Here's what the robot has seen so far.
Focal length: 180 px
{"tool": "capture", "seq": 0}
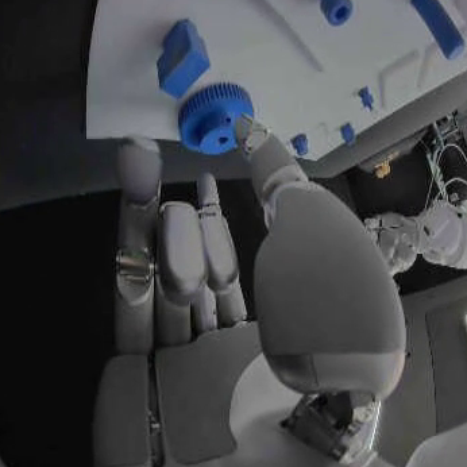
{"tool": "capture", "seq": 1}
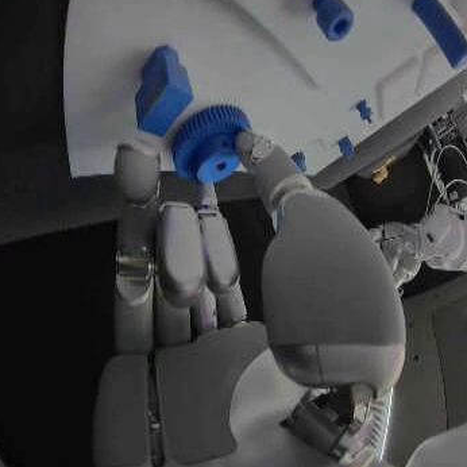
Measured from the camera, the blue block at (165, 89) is 5.1cm away.
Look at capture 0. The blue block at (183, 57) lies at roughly 5.7cm from the camera.
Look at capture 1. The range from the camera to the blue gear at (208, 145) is 10.9cm.
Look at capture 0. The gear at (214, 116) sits 11.4cm from the camera.
